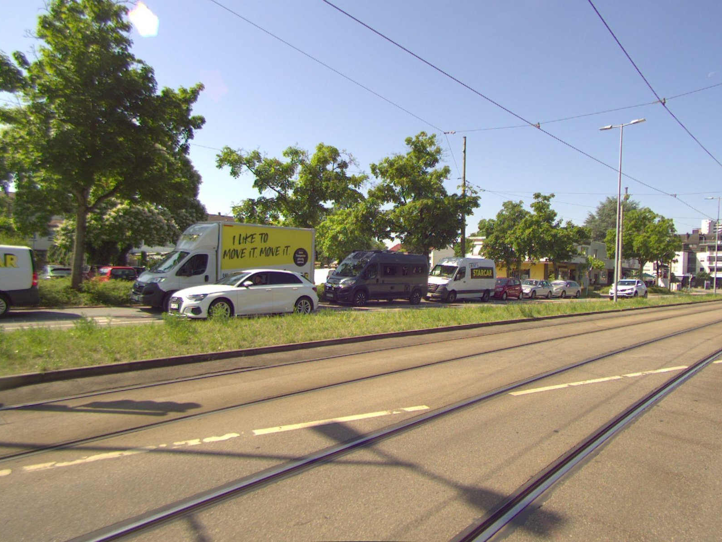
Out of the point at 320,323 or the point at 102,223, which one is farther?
the point at 102,223

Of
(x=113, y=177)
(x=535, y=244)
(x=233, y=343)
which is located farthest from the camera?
(x=535, y=244)

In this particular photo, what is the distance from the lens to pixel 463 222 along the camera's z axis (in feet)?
95.7

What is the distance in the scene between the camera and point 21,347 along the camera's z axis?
627 centimetres

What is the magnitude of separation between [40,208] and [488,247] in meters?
41.4

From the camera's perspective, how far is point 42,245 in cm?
6604

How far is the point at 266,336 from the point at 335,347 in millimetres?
1306

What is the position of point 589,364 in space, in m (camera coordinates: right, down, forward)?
(3.88, 1.52, 7.50)

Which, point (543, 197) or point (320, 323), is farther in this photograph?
point (543, 197)

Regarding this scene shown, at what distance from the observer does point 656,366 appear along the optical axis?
7470 mm

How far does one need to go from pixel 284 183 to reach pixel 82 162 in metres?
8.38

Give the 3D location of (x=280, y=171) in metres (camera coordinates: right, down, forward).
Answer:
(-3.54, -4.20, 19.70)

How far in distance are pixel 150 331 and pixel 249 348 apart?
1.87 m

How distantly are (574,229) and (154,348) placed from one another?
1816 inches

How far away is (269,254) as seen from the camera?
17.0 m

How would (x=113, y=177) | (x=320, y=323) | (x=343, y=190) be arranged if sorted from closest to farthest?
1. (x=320, y=323)
2. (x=113, y=177)
3. (x=343, y=190)

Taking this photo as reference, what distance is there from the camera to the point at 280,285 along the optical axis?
12.9 m

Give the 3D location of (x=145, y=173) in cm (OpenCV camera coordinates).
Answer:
(-812, -355, 1690)

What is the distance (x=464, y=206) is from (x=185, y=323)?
2007cm

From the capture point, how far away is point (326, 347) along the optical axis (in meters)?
8.32

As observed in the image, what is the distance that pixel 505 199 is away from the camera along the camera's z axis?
50.9 metres

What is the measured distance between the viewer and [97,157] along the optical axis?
14.8 m

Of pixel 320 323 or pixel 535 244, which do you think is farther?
pixel 535 244
